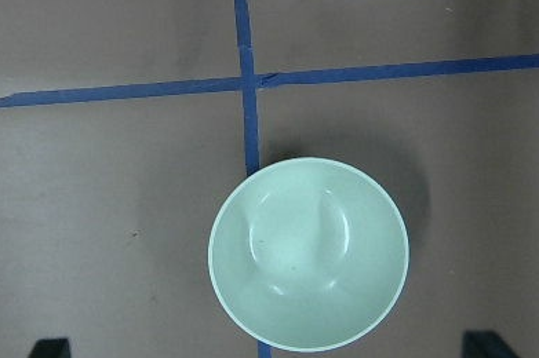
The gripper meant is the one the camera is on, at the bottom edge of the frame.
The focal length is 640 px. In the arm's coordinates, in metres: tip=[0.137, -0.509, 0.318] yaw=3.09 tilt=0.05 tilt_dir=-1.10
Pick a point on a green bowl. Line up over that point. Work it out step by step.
Green bowl: at (309, 241)
Where the gripper would land: (244, 183)
Gap right in the image ≈ 0.049 m
Gap up in the image ≈ -0.053 m
Image right, in the arm's axes = (cos(yaw), sin(yaw)) = (cos(3.09), sin(3.09)) = (-0.999, 0.052)
Image up, in the arm's axes = (-sin(yaw), cos(yaw)) = (-0.052, -0.999)
Move = gap right × image right + gap up × image up = 0.049 × (-0.999, 0.052) + (-0.053) × (-0.052, -0.999) = (-0.046, 0.055) m
Goal = tip + move = (0.137, -0.509) + (-0.046, 0.055) = (0.091, -0.454) m
Distance to move = √((-0.046)² + 0.055²) = 0.072 m
Already lined up (within 0.02 m)? 0.072 ≥ 0.02, so no
